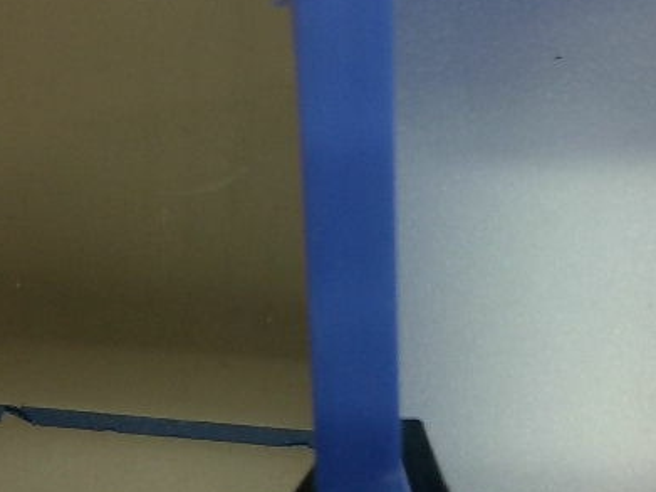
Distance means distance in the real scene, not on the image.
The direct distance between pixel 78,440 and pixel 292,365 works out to 11.8 cm.
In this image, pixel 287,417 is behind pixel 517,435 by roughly 5.6 cm.
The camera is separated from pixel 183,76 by 34.7 cm.
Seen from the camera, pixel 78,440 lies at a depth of 40.1 cm.
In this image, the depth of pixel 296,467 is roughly 40.0 cm.
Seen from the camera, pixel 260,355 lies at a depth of 38.4 cm.
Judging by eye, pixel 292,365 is 38.5 cm from the camera.
